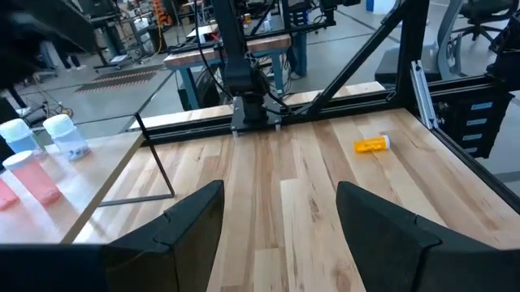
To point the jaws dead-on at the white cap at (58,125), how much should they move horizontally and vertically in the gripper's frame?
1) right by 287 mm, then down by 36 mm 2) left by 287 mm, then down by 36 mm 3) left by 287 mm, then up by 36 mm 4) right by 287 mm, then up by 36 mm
2) left by 287 mm, then down by 36 mm
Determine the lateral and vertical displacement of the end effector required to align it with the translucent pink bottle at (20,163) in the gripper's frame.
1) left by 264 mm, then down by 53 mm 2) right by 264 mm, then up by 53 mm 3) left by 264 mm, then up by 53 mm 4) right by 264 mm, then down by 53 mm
1) left by 264 mm, then down by 53 mm
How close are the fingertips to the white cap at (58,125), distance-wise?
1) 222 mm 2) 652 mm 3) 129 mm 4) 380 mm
4) 380 mm
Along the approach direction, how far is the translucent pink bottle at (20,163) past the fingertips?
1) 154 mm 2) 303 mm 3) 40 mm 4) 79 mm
1) 154 mm
